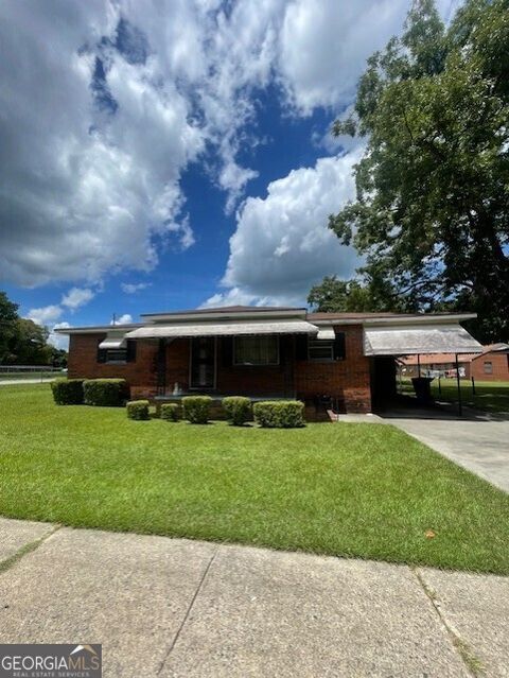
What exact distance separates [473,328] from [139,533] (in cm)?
2006

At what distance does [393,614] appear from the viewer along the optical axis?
8.34 feet

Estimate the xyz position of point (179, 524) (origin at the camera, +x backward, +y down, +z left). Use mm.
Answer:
(-3885, 2023, 815)

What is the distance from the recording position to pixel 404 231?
19.0m

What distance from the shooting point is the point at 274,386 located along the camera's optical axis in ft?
43.6

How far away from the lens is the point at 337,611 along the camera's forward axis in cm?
257

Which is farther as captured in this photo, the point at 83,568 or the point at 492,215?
the point at 492,215

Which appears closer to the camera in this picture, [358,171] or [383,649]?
[383,649]

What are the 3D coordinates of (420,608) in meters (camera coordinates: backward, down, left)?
(-2.62, 1.98, -1.22)

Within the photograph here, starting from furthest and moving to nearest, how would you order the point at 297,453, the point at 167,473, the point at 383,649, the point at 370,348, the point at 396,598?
the point at 370,348, the point at 297,453, the point at 167,473, the point at 396,598, the point at 383,649

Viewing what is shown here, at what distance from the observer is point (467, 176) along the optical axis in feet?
45.6

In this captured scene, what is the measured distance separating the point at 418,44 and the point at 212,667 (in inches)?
951

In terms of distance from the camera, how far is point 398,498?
473 cm

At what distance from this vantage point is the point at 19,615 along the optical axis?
2.50m

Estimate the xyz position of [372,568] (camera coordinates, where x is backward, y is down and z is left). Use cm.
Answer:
(-314, 202, -104)

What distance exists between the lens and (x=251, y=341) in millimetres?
13695

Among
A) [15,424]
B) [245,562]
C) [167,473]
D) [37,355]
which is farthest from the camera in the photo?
[37,355]

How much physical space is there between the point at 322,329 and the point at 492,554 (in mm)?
10072

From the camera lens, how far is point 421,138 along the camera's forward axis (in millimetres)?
14305

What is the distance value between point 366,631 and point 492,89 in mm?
19878

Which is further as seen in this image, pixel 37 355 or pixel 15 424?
pixel 37 355

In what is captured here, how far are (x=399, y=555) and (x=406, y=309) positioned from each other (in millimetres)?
21216

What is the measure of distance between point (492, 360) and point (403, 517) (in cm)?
4996
